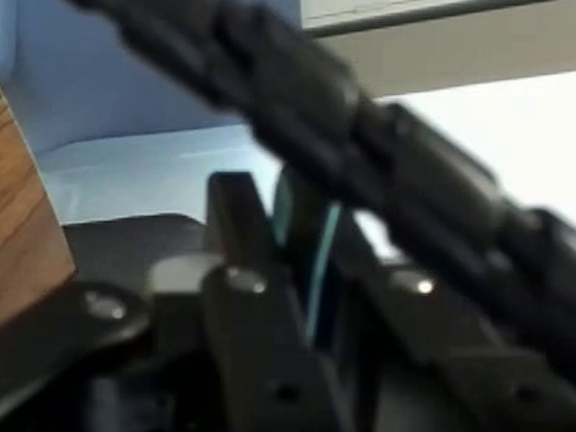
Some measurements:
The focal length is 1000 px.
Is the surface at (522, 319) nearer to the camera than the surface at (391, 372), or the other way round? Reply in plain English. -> The surface at (522, 319) is closer to the camera.
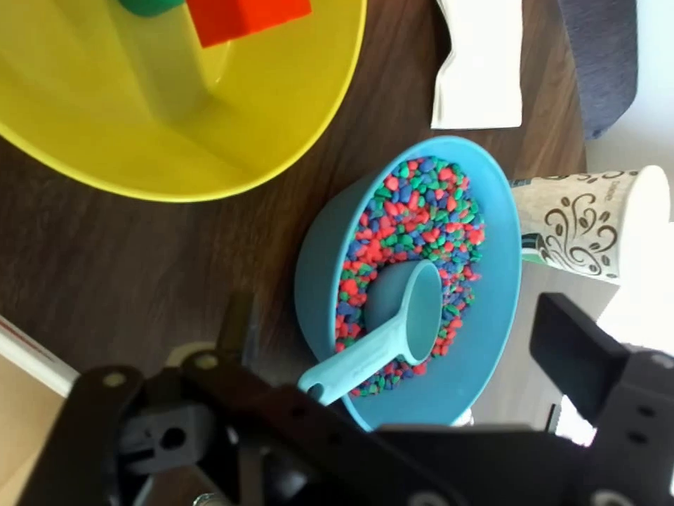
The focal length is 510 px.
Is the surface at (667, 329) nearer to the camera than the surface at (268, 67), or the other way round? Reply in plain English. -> The surface at (268, 67) is closer to the camera.
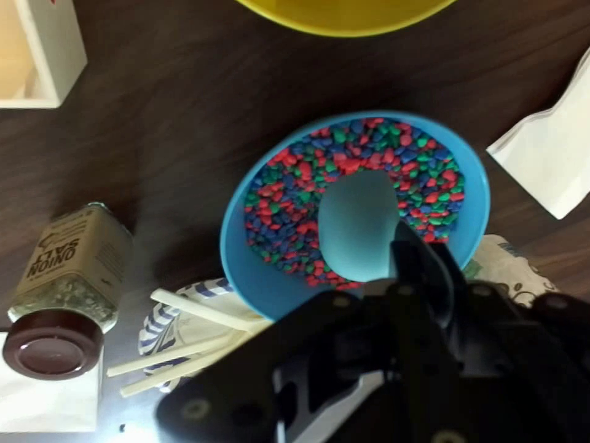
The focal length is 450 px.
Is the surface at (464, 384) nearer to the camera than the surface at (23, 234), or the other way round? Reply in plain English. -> The surface at (464, 384) is closer to the camera.
